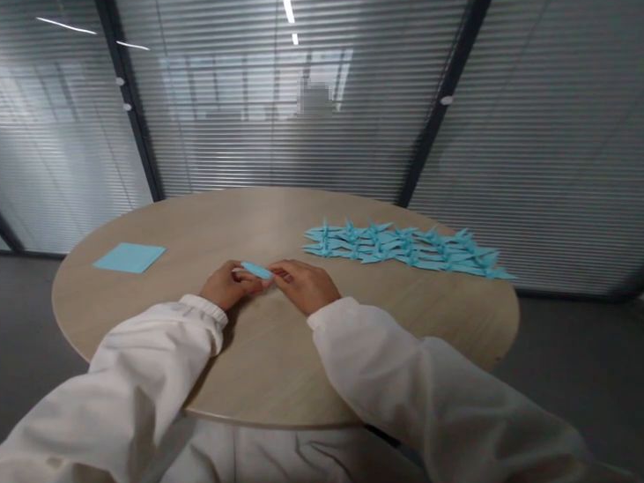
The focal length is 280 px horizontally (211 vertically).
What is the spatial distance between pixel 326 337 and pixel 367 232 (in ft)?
1.279

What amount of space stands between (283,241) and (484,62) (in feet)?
3.110

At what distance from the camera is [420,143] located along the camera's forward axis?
1126mm

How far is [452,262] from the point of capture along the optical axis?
60.0cm

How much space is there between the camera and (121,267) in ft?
1.501

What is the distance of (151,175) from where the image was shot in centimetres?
110.7

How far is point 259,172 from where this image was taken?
3.803 ft

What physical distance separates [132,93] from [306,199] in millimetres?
868

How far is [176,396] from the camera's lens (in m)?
0.256

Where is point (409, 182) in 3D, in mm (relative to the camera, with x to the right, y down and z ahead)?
(323, -308, 1213)

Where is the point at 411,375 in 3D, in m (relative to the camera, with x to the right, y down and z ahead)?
(0.079, 0.164, 0.297)

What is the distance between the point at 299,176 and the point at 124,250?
2.912 ft

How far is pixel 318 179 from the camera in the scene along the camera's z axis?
4.177 ft

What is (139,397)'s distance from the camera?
22.8cm

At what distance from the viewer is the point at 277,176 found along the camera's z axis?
1185 millimetres

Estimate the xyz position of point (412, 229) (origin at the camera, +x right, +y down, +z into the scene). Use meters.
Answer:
(0.192, -0.038, 0.702)

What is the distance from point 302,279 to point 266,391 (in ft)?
0.546

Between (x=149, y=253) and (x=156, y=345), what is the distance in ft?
1.039
